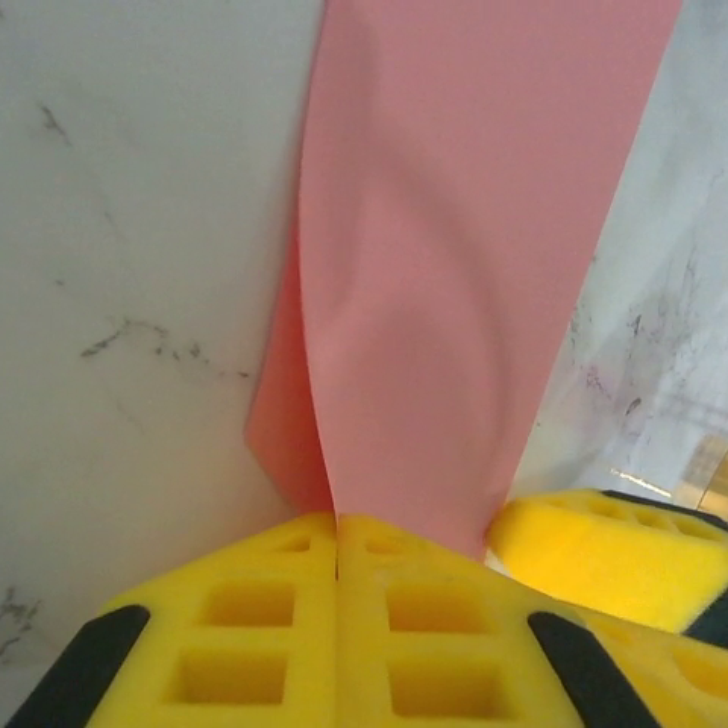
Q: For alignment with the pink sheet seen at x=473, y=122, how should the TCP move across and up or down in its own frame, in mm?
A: 23 mm to the right / 58 mm up
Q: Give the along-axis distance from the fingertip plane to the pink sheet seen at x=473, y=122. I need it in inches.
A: 1.6 in
